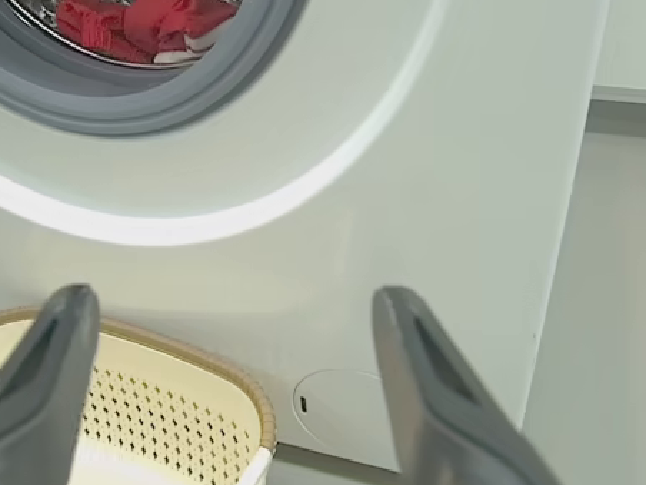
The vector from the surface at x=328, y=322 to the surface at x=106, y=119 has a length of 0.188 meters.
A straight line from the surface at x=512, y=168 to the surface at x=306, y=152 would be 0.107 meters long.
Given the surface at x=149, y=292 and the surface at x=306, y=152, the farther one from the lens is the surface at x=149, y=292.
Seen from the camera, the surface at x=512, y=168 lies at a depth of 0.359 meters.
As the crow flies, the surface at x=593, y=242 to the surface at x=149, y=292 is 0.509 meters.
